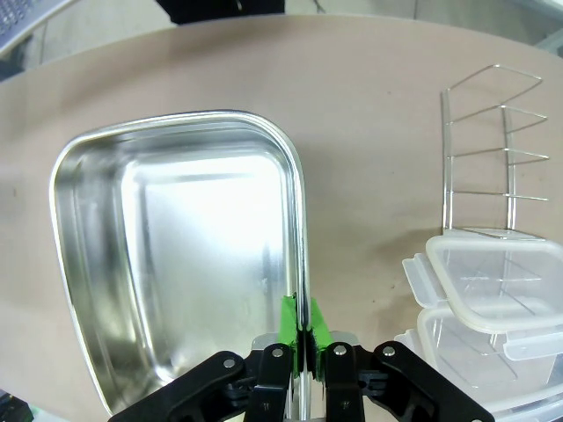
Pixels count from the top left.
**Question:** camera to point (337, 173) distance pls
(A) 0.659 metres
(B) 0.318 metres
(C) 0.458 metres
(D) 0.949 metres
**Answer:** (B) 0.318 metres

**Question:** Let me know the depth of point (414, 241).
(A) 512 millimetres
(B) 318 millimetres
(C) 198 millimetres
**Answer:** (B) 318 millimetres

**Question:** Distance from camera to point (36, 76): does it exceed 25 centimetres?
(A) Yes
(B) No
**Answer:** (A) Yes

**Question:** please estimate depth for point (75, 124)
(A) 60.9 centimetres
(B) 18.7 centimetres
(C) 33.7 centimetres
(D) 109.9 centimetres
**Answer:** (C) 33.7 centimetres

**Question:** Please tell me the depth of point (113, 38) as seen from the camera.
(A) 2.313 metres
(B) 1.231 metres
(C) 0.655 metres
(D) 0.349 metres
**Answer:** (B) 1.231 metres

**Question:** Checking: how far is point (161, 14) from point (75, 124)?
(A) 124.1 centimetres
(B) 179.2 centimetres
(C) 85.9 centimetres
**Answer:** (A) 124.1 centimetres

